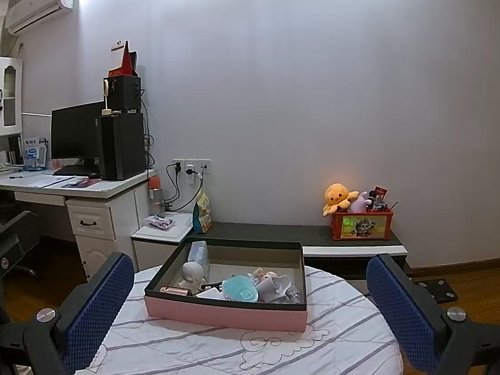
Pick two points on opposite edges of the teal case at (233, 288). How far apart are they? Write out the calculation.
True size ~ 5.6 cm
Endpoints: (221, 288), (256, 288)
Size in the image = 256 - 221 = 35 px
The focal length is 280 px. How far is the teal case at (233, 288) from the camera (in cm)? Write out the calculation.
Depth = focal length * true size / size in the image = 280 * 5.6 / 35 = 44.8 cm
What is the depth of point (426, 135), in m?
1.388
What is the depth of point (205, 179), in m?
1.638
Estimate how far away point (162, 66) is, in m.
1.542
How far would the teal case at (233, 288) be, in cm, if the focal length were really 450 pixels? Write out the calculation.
Depth = focal length * true size / size in the image = 450 * 5.6 / 35 = 72.0 cm
